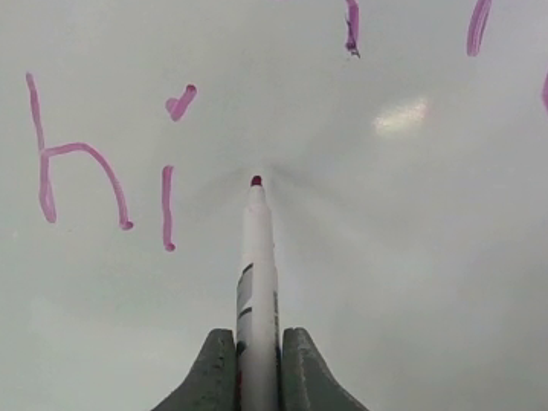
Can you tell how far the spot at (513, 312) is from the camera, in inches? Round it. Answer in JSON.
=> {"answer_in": 8}
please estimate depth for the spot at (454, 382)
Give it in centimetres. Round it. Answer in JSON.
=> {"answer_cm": 23}
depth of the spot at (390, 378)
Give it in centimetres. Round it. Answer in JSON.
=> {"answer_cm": 23}
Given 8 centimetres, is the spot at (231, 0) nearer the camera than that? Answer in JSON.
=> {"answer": false}
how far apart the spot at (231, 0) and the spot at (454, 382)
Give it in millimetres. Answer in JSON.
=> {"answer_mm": 145}
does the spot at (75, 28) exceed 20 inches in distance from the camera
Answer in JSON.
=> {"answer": false}
